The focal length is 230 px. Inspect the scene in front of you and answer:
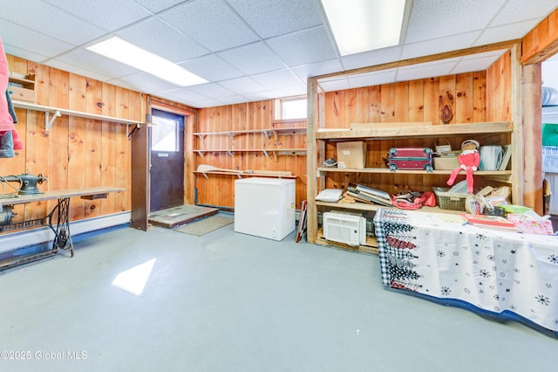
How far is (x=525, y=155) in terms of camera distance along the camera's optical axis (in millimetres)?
2240

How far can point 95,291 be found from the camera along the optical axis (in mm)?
1988

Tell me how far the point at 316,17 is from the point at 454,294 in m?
2.54

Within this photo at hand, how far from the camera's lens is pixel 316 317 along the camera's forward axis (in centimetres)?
171

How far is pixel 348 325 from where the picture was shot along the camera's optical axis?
1626 mm

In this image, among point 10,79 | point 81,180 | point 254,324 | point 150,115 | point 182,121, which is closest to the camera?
point 254,324

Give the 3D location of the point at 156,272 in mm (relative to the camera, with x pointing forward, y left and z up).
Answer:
(2344, 1266, -897)

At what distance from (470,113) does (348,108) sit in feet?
5.22

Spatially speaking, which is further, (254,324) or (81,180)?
(81,180)

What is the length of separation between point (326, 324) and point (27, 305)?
233 cm

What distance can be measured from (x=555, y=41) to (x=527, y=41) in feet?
1.38

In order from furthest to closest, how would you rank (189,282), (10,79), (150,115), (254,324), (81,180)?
(150,115), (81,180), (10,79), (189,282), (254,324)

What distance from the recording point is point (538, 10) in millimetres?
1797

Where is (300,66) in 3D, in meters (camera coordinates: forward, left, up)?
(2.88, -0.27, 1.51)

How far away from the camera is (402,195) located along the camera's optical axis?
3.00 meters

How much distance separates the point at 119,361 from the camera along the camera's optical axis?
4.25 feet

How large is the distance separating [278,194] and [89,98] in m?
3.16

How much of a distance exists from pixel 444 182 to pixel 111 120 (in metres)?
4.94

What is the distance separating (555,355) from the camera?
4.46 ft

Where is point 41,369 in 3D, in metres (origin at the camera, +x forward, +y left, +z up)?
(1.25, 1.30, -1.01)

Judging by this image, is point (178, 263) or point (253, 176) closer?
point (178, 263)

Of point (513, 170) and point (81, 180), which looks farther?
point (81, 180)

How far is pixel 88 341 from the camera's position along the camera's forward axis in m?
1.44
